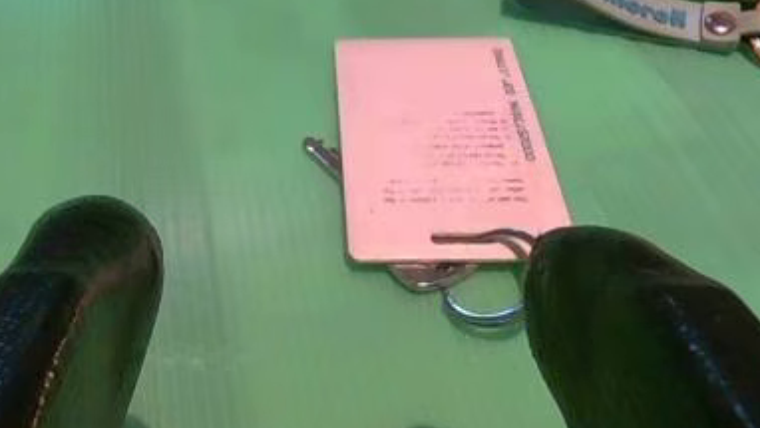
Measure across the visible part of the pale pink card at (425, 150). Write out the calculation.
Actual size ≈ 4.9 cm
Edges: (343, 154), (546, 146)
Apparent size = √((546 − 343)² + (154 − 146)²) = 203 px
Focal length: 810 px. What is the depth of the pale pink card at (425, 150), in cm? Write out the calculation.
Distance = focal length × actual size ÷ apparent size = 810 × 4.9 ÷ 203 = 19.6 cm
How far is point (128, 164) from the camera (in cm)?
19.8
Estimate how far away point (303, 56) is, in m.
0.226
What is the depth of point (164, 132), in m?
0.206
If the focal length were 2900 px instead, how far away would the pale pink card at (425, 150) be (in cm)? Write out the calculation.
Distance = focal length × actual size ÷ apparent size = 2900 × 4.9 ÷ 203 = 70.0 cm
